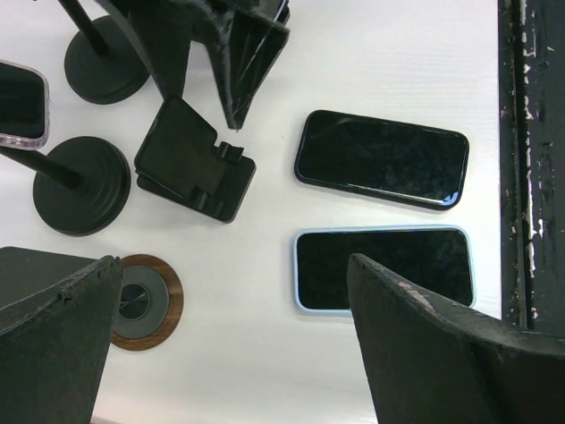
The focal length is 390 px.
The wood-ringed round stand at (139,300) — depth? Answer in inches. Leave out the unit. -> 14.8
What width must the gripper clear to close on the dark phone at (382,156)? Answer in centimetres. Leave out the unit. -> 7.6
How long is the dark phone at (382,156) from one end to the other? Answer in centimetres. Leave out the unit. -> 15.1
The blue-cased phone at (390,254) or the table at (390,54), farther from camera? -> table
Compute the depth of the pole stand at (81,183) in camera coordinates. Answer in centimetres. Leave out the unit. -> 41.3
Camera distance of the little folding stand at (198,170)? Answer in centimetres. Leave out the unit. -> 34.3
